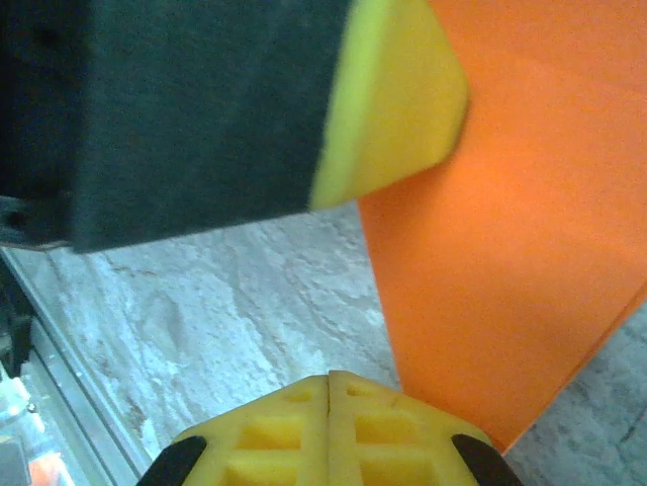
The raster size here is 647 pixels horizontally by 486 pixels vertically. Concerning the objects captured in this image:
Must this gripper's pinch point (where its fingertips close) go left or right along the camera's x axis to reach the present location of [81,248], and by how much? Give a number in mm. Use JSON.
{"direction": "left", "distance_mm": 35}

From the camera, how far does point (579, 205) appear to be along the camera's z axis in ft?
0.229

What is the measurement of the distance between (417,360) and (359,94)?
6.6 centimetres

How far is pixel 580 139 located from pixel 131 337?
18.7 cm

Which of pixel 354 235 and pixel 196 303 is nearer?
pixel 354 235

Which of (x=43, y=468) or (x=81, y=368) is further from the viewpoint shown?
(x=43, y=468)

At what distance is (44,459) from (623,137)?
379mm

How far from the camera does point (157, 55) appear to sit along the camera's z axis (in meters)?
0.047

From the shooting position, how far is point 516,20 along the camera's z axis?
7.2 cm

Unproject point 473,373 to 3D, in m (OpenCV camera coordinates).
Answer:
(0.032, 0.028, 0.086)

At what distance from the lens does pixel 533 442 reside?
0.263 feet

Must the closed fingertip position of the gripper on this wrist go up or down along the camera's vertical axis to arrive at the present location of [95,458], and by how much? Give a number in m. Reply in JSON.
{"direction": "down", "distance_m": 0.092}

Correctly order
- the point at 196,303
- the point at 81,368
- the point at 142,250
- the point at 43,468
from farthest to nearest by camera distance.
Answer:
the point at 43,468
the point at 81,368
the point at 142,250
the point at 196,303

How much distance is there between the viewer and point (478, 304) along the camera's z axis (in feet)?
0.274

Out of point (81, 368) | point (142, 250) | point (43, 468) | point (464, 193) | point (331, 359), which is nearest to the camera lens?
point (464, 193)

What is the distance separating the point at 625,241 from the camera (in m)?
0.066

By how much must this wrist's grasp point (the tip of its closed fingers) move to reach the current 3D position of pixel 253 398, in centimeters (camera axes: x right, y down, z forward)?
(-2.5, 1.7, 4.1)

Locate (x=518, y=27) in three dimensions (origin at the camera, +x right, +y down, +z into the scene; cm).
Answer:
(3.6, -4.0, 7.2)

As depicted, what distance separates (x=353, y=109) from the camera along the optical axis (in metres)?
0.054

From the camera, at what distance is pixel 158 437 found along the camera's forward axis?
0.588ft

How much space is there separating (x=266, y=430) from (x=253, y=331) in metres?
0.059

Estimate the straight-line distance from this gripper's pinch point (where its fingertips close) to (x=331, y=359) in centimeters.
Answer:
1.8

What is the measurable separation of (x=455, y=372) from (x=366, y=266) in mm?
32

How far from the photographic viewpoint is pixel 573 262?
0.235 feet

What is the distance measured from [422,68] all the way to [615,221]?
0.042 meters

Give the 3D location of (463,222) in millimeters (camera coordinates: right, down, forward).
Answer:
(29, -4, 83)

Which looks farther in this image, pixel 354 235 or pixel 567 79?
pixel 354 235
